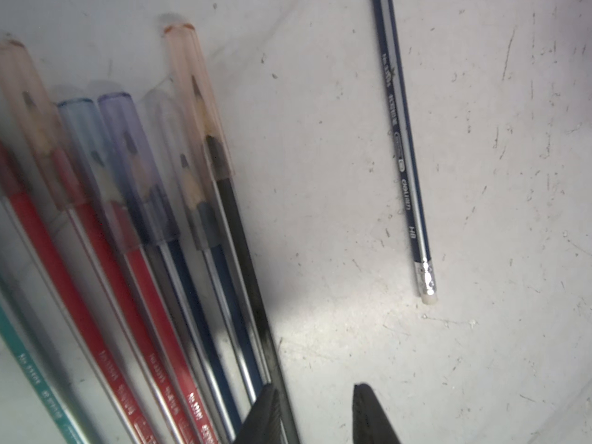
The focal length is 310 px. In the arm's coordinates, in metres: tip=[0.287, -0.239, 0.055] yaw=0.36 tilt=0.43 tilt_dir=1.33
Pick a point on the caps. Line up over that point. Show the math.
Caps: pixel (197, 95)
Where the gripper would land: (298, 340)
Gap right in the image ≈ -0.035 m
Gap up in the image ≈ 0.091 m
Image right, in the arm's axes = (cos(yaw), sin(yaw)) = (cos(0.36), sin(0.36)) = (0.936, 0.352)
Image up, in the arm's axes = (-sin(yaw), cos(yaw)) = (-0.352, 0.936)
Move = gap right × image right + gap up × image up = -0.035 × (0.936, 0.352) + 0.091 × (-0.352, 0.936) = (-0.065, 0.073) m
Target = tip + move = (0.287, -0.239) + (-0.065, 0.073) = (0.222, -0.166) m
Distance to move = √((-0.065)² + 0.073²) = 0.098 m
Lined up before moving (within 0.02 m)? 0.098 ≥ 0.02, so no
